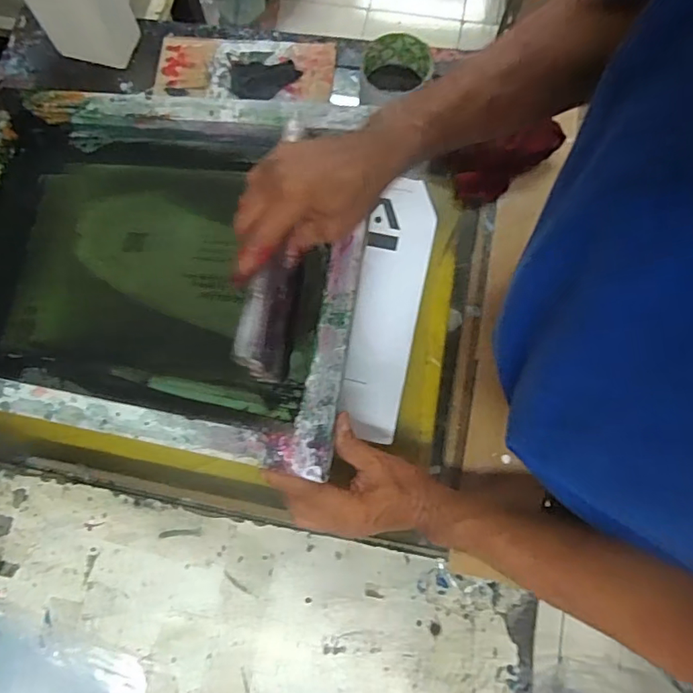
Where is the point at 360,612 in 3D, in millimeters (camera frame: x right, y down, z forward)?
(12, 246, 479)

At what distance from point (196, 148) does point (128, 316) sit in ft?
0.656

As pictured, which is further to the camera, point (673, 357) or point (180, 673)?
point (180, 673)

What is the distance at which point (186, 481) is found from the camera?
0.507 m

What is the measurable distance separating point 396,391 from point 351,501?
13.4cm

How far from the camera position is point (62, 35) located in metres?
0.564

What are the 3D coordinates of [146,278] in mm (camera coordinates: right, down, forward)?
(-210, -71, 510)

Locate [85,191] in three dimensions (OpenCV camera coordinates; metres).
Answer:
(-0.292, -0.173, 0.538)

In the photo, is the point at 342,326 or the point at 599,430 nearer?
the point at 599,430

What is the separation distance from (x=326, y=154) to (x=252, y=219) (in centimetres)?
7.4

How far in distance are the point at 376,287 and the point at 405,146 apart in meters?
0.203

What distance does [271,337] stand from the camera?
0.414 metres

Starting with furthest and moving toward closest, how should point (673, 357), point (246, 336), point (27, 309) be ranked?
point (27, 309) > point (246, 336) > point (673, 357)

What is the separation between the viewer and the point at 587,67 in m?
0.382

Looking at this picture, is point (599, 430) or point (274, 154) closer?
point (599, 430)

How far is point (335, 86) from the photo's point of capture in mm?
608

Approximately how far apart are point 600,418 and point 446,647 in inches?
11.95

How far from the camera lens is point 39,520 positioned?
48.3 centimetres

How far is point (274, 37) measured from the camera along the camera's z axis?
1.995 ft

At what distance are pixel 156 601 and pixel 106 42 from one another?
0.618m

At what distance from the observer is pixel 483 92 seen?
0.371m

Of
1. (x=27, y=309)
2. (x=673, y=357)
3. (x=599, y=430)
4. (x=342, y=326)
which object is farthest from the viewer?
(x=27, y=309)

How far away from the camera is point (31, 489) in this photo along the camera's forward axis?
0.489 metres
